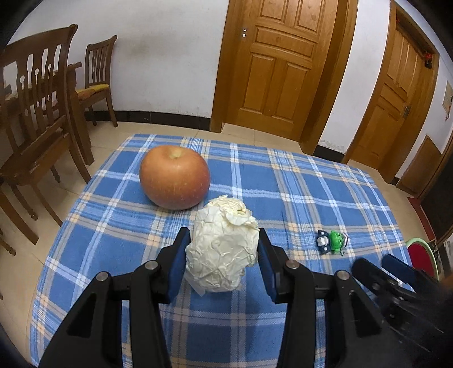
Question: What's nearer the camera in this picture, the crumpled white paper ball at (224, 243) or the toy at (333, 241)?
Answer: Looking at the crumpled white paper ball at (224, 243) and the toy at (333, 241), what sits nearer the lens is the crumpled white paper ball.

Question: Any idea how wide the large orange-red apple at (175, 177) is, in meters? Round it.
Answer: The real-world width of the large orange-red apple at (175, 177) is close to 0.07 m.

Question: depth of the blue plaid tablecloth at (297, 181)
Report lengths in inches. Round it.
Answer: The camera sees the blue plaid tablecloth at (297, 181) at a depth of 10 in.

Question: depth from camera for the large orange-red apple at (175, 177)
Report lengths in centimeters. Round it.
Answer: The large orange-red apple at (175, 177) appears at a camera distance of 15 cm.

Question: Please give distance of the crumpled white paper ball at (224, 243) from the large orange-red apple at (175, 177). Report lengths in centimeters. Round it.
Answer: The segment joining the crumpled white paper ball at (224, 243) and the large orange-red apple at (175, 177) has a length of 9 cm.

